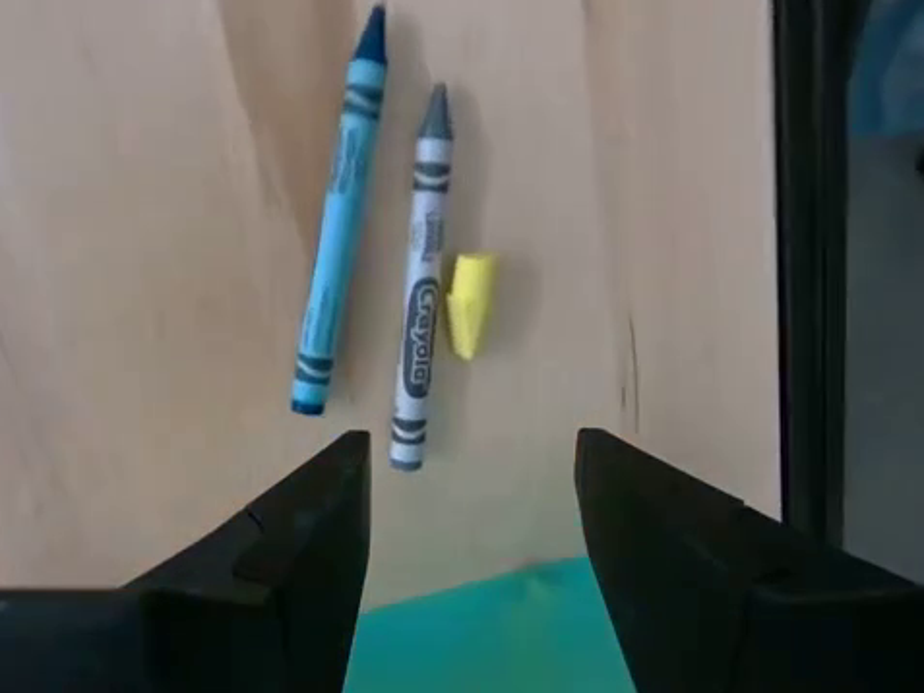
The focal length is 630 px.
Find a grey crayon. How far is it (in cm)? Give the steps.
Pixel: (423, 271)
Opposite edges: (406, 470), (439, 86)
Size in the image = √((439 − 406)² + (470 − 86)²) = 385 px
Real size ≈ 9.2 cm
Distance = focal length × real size / size in the image = 630 × 9.2 / 385 = 15.1 cm
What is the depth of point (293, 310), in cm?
15.0
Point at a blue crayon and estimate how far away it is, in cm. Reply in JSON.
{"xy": [336, 231], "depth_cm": 14.1}
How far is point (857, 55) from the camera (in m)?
0.17
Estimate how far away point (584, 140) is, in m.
0.15
